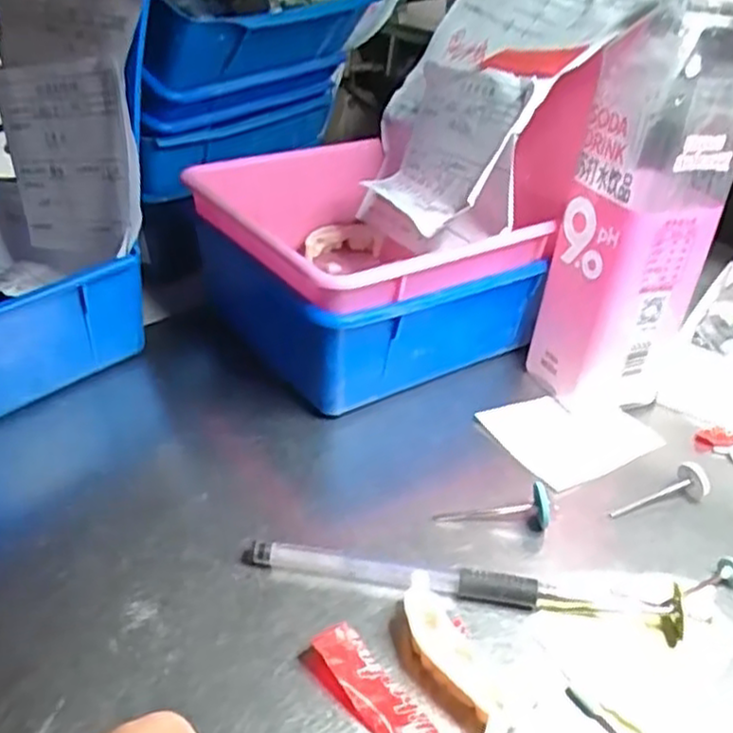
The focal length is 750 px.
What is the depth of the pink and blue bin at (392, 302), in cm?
41.9
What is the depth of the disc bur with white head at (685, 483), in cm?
33.7
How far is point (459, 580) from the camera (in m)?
0.283
